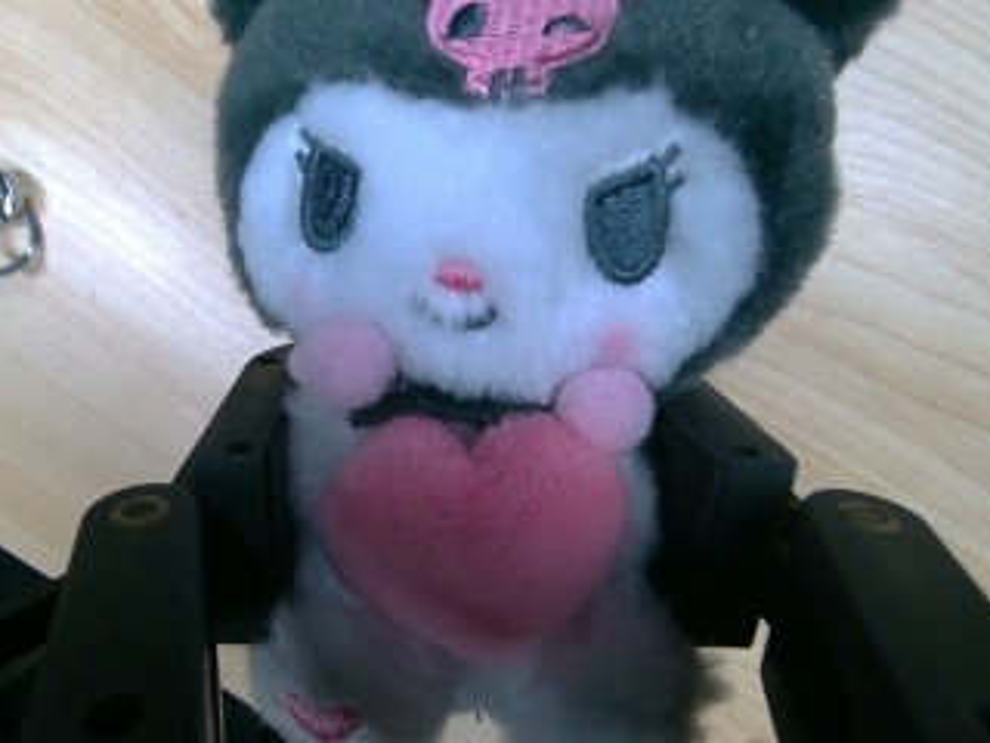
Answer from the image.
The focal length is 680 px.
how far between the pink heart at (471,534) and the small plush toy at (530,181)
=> 37mm
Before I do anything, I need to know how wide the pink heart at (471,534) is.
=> 30mm
